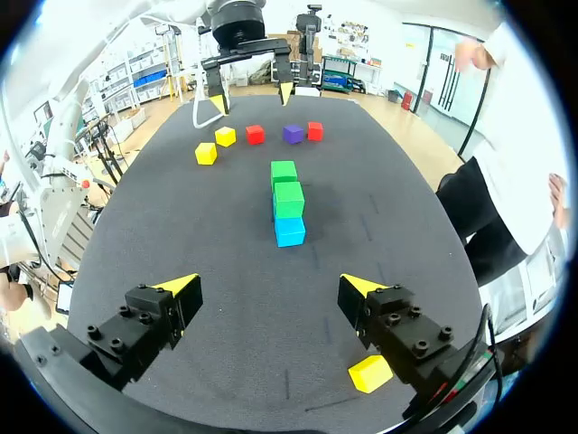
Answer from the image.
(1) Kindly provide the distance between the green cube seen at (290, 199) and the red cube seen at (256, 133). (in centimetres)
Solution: About 22.2 centimeters
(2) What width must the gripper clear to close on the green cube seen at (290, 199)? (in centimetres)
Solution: About 3.0 centimeters
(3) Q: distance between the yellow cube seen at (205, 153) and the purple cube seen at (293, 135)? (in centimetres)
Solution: About 17.7 centimeters
